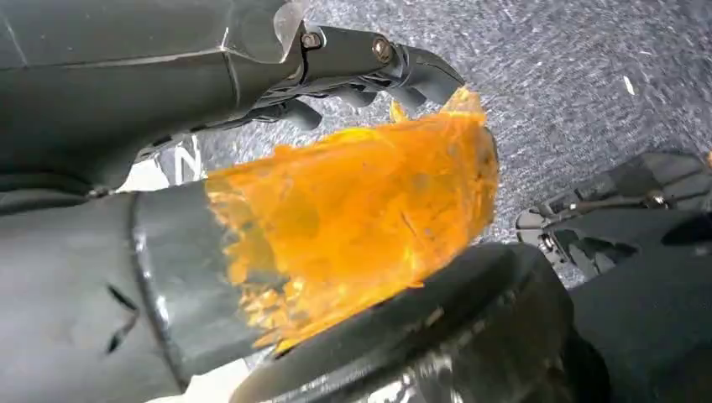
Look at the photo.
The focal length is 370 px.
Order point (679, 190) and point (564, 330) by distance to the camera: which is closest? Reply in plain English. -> Should be point (564, 330).
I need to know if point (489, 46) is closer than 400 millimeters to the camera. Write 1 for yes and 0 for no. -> 0
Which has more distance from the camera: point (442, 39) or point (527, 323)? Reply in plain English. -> Looks like point (442, 39).
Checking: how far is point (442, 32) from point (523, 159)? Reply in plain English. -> 270 millimeters
